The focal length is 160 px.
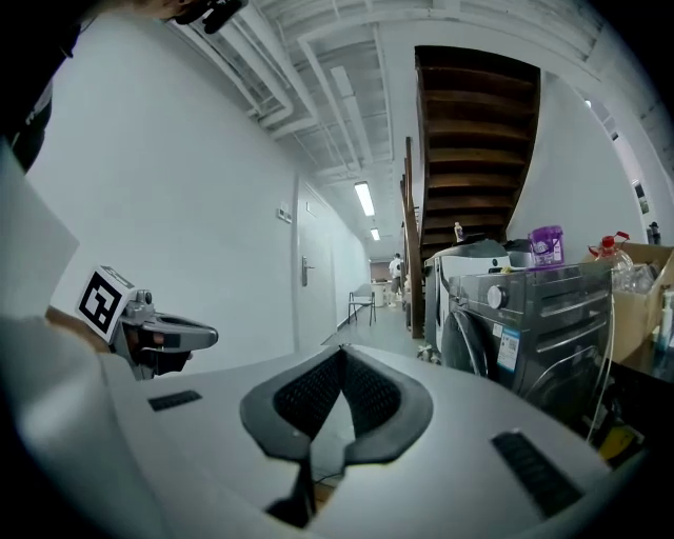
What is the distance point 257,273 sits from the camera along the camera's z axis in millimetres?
1120

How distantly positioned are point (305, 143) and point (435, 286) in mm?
2087

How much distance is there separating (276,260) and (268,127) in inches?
50.59

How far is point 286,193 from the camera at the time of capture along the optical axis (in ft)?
4.90

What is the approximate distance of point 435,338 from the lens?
1172 millimetres

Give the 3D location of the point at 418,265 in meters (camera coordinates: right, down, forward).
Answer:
(1.090, -0.030, 2.079)

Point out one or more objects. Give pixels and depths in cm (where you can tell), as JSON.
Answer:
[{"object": "knob", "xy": [497, 297]}, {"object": "round door", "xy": [470, 340], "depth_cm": 41.6}, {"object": "dark staircase", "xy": [475, 138]}]

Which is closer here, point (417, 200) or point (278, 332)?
point (278, 332)

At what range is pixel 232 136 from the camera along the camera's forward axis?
2.696ft

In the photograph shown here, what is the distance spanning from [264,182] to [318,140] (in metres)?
0.96

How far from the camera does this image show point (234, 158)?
2.884ft

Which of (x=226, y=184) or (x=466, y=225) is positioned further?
(x=466, y=225)

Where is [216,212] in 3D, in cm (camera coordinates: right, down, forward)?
(-75.3, -34.1, 80.1)

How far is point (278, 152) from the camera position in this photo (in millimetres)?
1327

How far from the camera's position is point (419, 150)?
1.27 m

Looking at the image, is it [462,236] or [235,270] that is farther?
[462,236]

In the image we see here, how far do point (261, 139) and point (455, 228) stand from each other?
1888 mm

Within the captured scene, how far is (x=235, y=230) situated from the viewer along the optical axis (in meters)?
0.94
